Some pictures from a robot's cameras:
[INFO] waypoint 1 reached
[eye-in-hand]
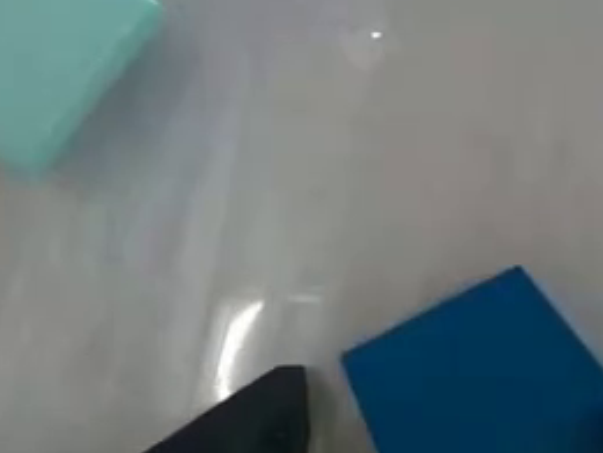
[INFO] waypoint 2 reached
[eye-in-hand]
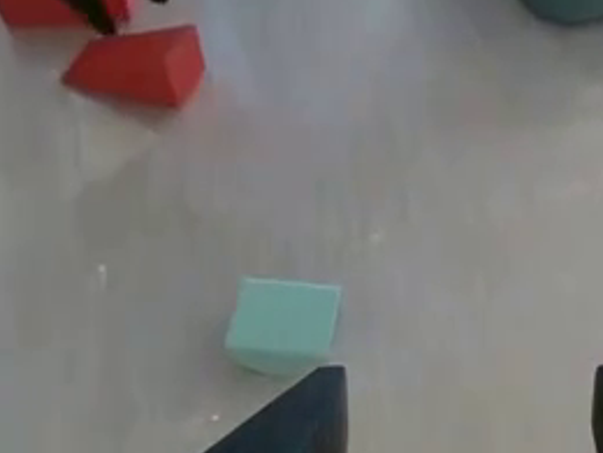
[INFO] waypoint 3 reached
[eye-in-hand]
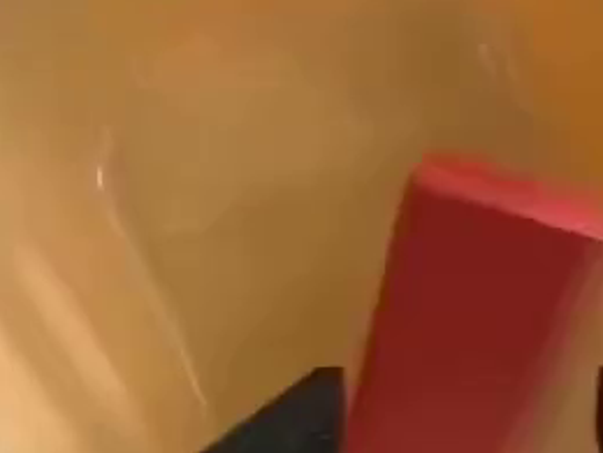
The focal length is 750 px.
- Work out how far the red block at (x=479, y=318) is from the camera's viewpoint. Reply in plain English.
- I'd estimate 0.112 meters.
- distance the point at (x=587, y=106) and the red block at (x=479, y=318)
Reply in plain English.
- roughly 0.040 meters
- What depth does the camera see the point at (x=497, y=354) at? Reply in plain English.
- 0.112 meters, roughly.
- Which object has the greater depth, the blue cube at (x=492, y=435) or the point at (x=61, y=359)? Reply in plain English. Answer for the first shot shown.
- The point at (x=61, y=359) is farther.
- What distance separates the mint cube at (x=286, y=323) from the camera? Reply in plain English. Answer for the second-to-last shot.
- It's roughly 0.269 meters from the lens.
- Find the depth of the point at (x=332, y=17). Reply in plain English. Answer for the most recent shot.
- Its depth is about 0.123 meters.
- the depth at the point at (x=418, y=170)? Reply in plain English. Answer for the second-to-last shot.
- The camera is 0.324 meters from the point at (x=418, y=170).
